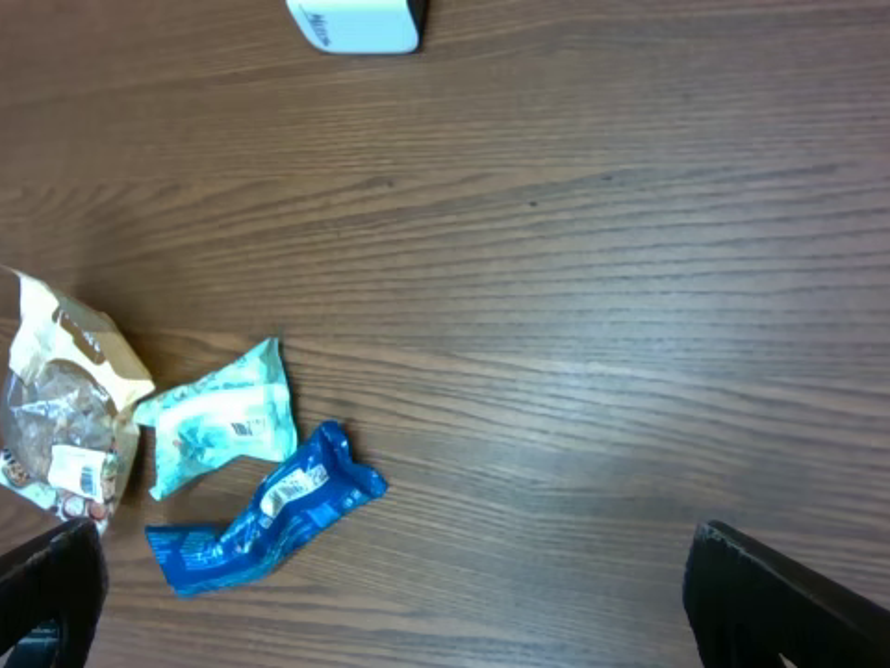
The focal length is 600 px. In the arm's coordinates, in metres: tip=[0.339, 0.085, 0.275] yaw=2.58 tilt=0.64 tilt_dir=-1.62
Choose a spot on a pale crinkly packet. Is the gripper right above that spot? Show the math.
Pale crinkly packet: at (76, 383)
Where the gripper would land: (555, 445)
Error right in the picture ≈ -0.338 m
Error up in the picture ≈ 0.036 m
Picture right, in the arm's axes = (cos(yaw), sin(yaw)) = (cos(2.58), sin(2.58)) = (-0.846, 0.533)
Picture up, in the arm's axes = (-sin(yaw), cos(yaw)) = (-0.533, -0.846)
Move = error right · picture right + error up · picture up = -0.338 · (-0.846, 0.533) + 0.036 · (-0.533, -0.846) = (0.267, -0.211) m
Target = tip + move = (0.339, 0.085) + (0.267, -0.211) = (0.606, -0.126) m
Length of the move = √(0.267² + (-0.211)²) = 0.340 m
Lined up (within 0.02 m)? 0.340 ≥ 0.02, so no
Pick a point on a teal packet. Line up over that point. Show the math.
Teal packet: at (221, 418)
Where the gripper would land: (555, 445)
Error right in the picture ≈ -0.215 m
Error up in the picture ≈ 0.013 m
Picture right, in the arm's axes = (cos(yaw), sin(yaw)) = (cos(2.58), sin(2.58)) = (-0.846, 0.533)
Picture up, in the arm's axes = (-sin(yaw), cos(yaw)) = (-0.533, -0.846)
Move = error right · picture right + error up · picture up = -0.215 · (-0.846, 0.533) + 0.013 · (-0.533, -0.846) = (0.175, -0.126) m
Target = tip + move = (0.339, 0.085) + (0.175, -0.126) = (0.514, -0.041) m
Length of the move = √(0.175² + (-0.126)²) = 0.216 m
Lined up before moving (within 0.02 m)? 0.216 ≥ 0.02, so no
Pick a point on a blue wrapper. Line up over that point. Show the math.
Blue wrapper: at (319, 485)
Where the gripper would land: (555, 445)
Error right in the picture ≈ -0.142 m
Error up in the picture ≈ -0.027 m
Picture right, in the arm's axes = (cos(yaw), sin(yaw)) = (cos(2.58), sin(2.58)) = (-0.846, 0.533)
Picture up, in the arm's axes = (-sin(yaw), cos(yaw)) = (-0.533, -0.846)
Move = error right · picture right + error up · picture up = -0.142 · (-0.846, 0.533) + (-0.027) · (-0.533, -0.846) = (0.135, -0.053) m
Target = tip + move = (0.339, 0.085) + (0.135, -0.053) = (0.474, 0.032) m
Length of the move = √(0.135² + (-0.053)²) = 0.145 m
Lined up before moving (within 0.02 m)? 0.145 ≥ 0.02, so no
